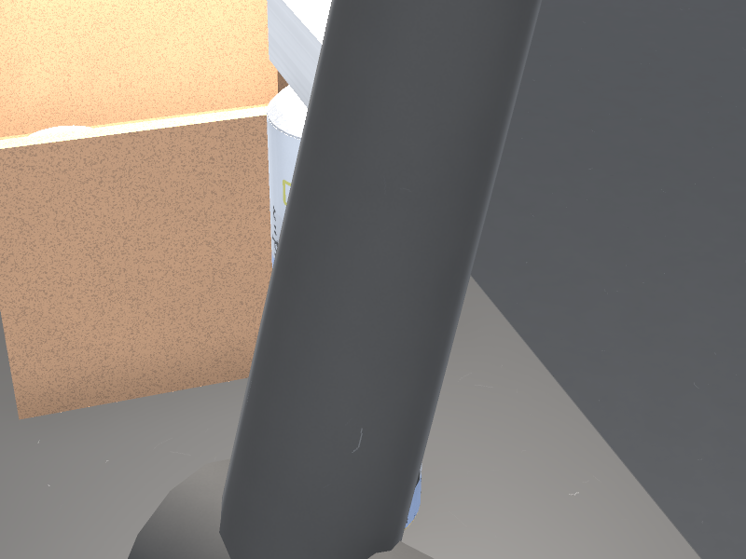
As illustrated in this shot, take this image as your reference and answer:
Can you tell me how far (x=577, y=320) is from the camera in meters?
2.519

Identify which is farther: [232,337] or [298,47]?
[232,337]

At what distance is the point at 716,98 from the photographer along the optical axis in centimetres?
340.4

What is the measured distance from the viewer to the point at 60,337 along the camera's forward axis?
723 mm

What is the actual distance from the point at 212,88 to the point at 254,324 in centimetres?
37.4

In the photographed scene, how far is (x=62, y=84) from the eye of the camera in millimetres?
1036

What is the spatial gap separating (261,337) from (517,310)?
2.189m

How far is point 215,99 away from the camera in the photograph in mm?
1085

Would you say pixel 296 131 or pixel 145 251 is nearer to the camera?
pixel 296 131

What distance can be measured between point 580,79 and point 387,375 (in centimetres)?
323.3

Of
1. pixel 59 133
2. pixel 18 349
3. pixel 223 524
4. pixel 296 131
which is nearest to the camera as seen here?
pixel 223 524

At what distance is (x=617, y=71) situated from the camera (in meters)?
3.548

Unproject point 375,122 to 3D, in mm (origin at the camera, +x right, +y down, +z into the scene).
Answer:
(1, -42, 344)

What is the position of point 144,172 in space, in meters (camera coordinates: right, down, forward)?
(-0.121, -0.056, 0.688)

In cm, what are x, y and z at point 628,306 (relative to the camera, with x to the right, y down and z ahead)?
(50.2, 5.2, 256.2)

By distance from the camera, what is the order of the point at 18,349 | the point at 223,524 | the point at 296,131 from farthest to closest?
the point at 18,349 > the point at 296,131 > the point at 223,524

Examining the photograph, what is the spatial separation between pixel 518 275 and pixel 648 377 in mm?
402

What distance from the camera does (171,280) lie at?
72.7 centimetres

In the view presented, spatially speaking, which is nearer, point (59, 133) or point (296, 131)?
point (296, 131)

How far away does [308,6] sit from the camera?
0.549 metres

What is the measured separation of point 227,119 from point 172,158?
3.6 centimetres

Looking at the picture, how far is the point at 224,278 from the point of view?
0.737 m

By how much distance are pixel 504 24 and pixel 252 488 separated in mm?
150
